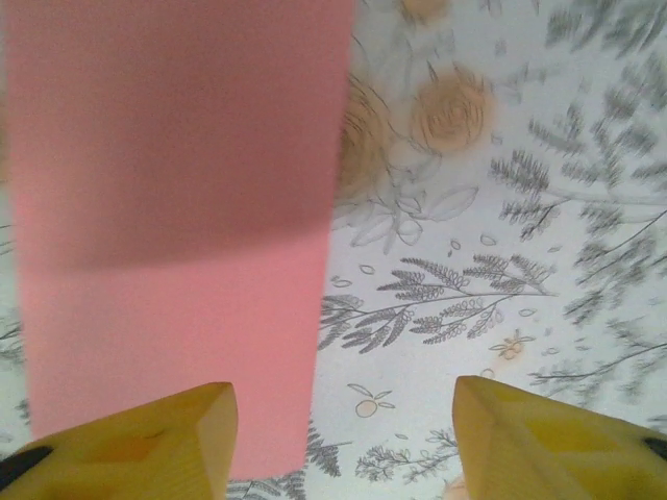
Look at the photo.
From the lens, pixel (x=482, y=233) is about 6.0 inches away.
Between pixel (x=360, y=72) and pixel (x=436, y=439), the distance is 5.8 inches.
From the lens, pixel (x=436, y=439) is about 6.7 inches away.
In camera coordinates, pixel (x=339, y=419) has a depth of 6.3 inches.
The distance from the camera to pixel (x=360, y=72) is 5.2 inches.
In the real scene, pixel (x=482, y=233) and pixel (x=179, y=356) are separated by 4.7 inches, point to point.
